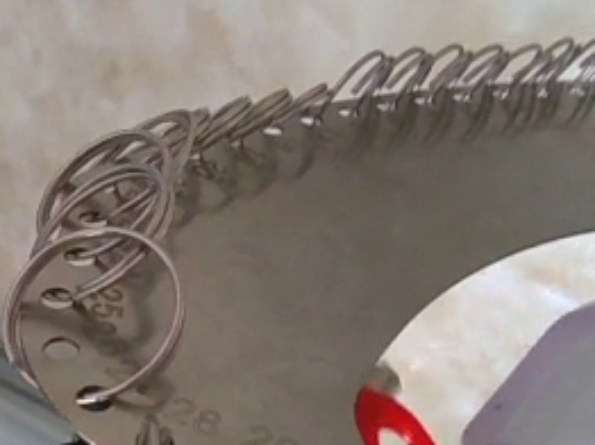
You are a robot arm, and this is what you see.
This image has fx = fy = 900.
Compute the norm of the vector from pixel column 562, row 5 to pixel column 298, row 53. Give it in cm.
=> 10.5
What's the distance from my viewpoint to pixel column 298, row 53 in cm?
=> 35.1
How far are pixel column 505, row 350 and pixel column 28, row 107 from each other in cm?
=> 30.9
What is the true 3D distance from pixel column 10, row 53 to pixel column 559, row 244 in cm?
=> 33.3
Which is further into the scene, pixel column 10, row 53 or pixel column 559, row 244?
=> pixel column 10, row 53
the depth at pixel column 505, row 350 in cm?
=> 32.9
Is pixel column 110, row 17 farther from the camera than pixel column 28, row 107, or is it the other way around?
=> pixel column 28, row 107
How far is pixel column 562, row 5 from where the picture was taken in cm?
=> 27.8
